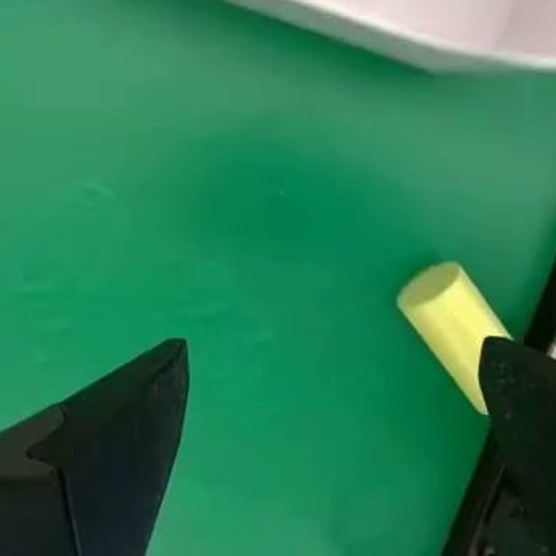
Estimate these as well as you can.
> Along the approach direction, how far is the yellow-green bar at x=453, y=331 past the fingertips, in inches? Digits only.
3.7
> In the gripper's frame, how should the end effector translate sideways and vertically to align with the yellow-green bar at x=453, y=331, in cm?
5.9 right, 4.3 down
